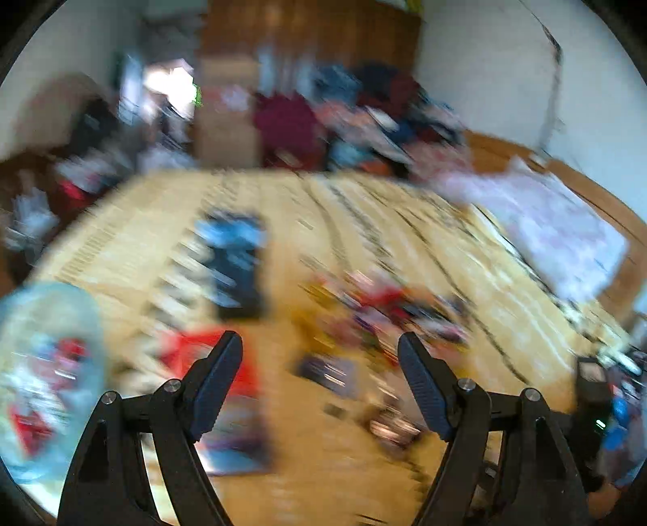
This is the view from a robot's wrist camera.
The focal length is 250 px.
In the depth comparison of the point at (379,193) and the point at (326,389), the closer one is the point at (326,389).
In the depth comparison of the point at (449,408) and the point at (387,134), the closer one is the point at (449,408).
In the depth comparison of the point at (307,147) and the point at (267,315), the closer one is the point at (267,315).
Relative to the camera, the point at (318,65) sits at a depth of 1519 mm.
The point at (326,389) and the point at (379,193) are 1064 mm apart.
A straight line from the point at (387,134) to the point at (267,315) would be 1569 mm long.
